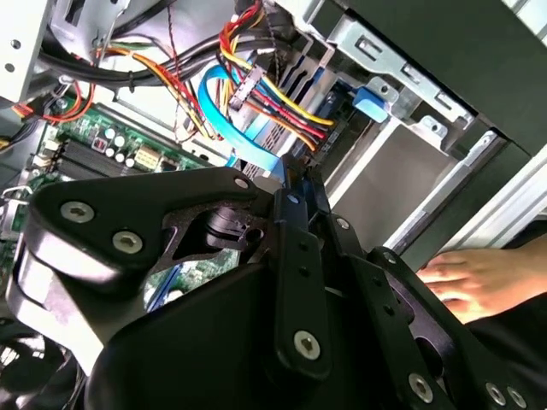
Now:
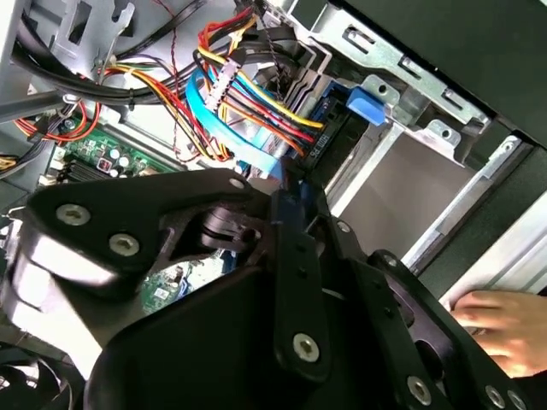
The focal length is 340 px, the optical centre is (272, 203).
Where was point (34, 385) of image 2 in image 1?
[40, 355]
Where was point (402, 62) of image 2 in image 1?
[404, 69]
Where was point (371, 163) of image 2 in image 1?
[370, 152]
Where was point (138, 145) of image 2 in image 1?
[133, 124]
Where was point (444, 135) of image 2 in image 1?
[433, 128]
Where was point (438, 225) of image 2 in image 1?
[424, 205]
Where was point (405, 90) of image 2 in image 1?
[402, 89]
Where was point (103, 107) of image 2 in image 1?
[98, 86]
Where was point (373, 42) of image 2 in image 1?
[380, 51]
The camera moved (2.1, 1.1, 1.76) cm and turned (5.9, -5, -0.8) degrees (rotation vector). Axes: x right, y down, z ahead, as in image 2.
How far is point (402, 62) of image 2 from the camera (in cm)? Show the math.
In image 1: (404, 69)
Lens distortion: small
With the camera's turn undone = (404, 69) rotated by (-5.9, 5, 0.8) degrees = (436, 106)
Disparity in y = 106 - 62 = 44 px
Pixels from centre = 106 - 203 = -97 px
Depth = (focal length * move down - pixels from centre * move ahead) / disparity = (340 * 1.1 - (-97) * 1.76) / 44 = (374 - (-170.72)) / 44 = 544.72 / 44 = 12.4 cm
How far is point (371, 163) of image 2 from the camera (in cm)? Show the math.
In image 1: (370, 152)
Lens distortion: small
With the camera's turn undone = (370, 152) rotated by (-5.9, 5, 0.8) degrees = (402, 188)
Disparity in x = 402 - 371 = 31 px
Pixels from centre = 402 - 272 = 130 px
Depth = (focal length * move right - pixels from centre * move ahead) / disparity = (340 * 2.1 - 130 * 1.76) / 31 = (714 - 228.8) / 31 = 485.2 / 31 = 15.7 cm
